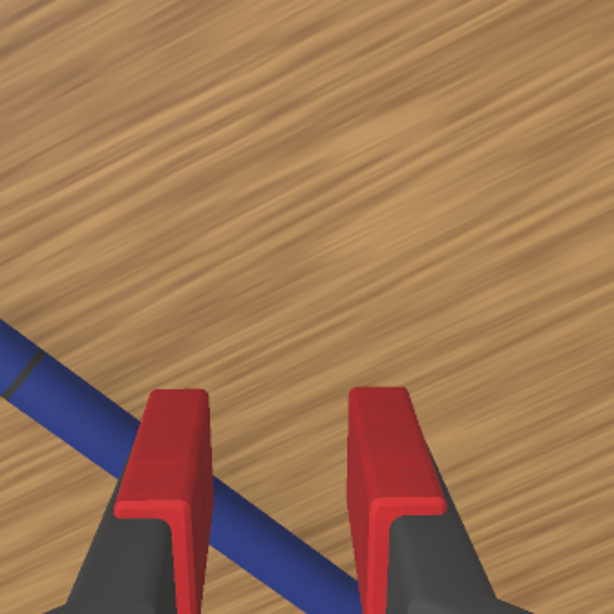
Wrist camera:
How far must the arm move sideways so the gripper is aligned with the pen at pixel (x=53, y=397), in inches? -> Left 1.1 in.
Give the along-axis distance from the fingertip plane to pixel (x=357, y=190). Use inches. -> 0.6 in.
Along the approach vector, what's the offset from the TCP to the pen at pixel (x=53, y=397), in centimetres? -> 0.6 cm.
